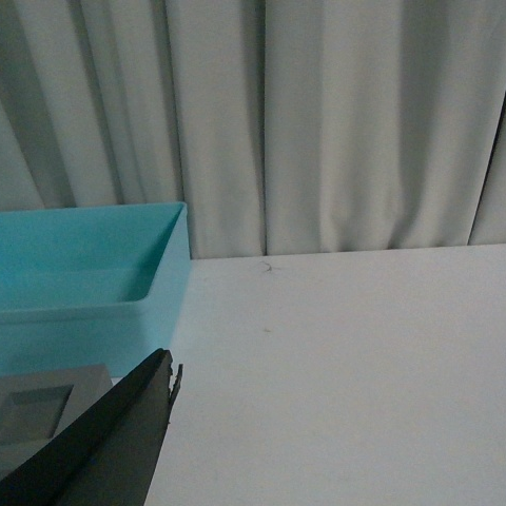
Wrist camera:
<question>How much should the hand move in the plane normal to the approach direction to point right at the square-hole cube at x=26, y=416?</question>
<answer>left 218 mm, down 206 mm</answer>
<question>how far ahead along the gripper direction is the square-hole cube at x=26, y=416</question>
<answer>approx. 146 mm</answer>
